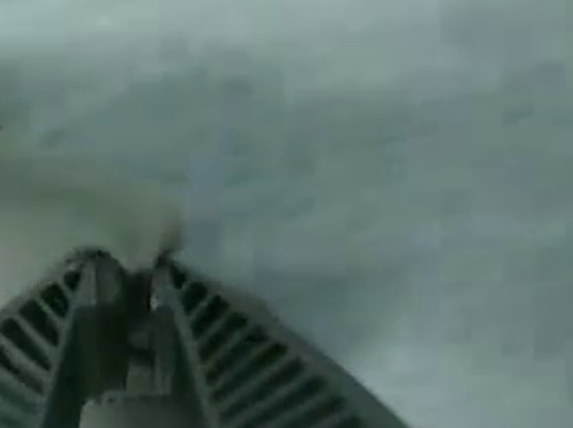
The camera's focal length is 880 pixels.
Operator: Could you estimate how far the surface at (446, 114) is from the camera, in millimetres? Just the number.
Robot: 230
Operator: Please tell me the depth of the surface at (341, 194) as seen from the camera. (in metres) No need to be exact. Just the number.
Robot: 0.23
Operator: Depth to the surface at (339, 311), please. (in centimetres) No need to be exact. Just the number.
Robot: 23
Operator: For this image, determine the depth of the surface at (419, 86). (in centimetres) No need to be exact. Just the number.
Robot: 23
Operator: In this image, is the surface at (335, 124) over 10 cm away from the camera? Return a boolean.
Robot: True
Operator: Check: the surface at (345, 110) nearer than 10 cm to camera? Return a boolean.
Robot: False
